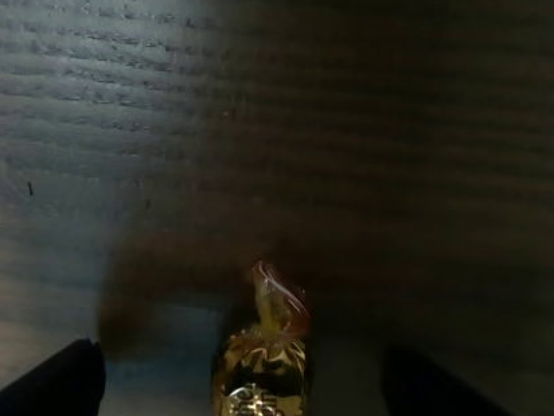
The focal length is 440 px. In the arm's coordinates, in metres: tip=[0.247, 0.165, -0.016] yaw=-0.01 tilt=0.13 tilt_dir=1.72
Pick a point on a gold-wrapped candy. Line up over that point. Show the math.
Gold-wrapped candy: at (261, 361)
Where the gripper would land: (250, 344)
Offset right in the image ≈ 0.002 m
Offset up in the image ≈ 0.005 m, after correcting for the viewing angle (in raw pixels, the point is below the landing spot)
Image right, in the arm's axes = (cos(yaw), sin(yaw)) = (cos(-0.01), sin(-0.01)) = (1.000, -0.010)
Image up, in the arm's axes = (-sin(yaw), cos(yaw)) = (0.010, 1.000)
Move = offset right × image right + offset up × image up = 0.002 × (1.000, -0.010) + 0.005 × (0.010, 1.000) = (0.002, 0.005) m
Target = tip + move = (0.247, 0.165) + (0.002, 0.005) = (0.249, 0.170) m
Length of the move = √(0.002² + 0.005²) = 0.005 m
Lined up already (within 0.02 m)? 0.005 < 0.02, so yes
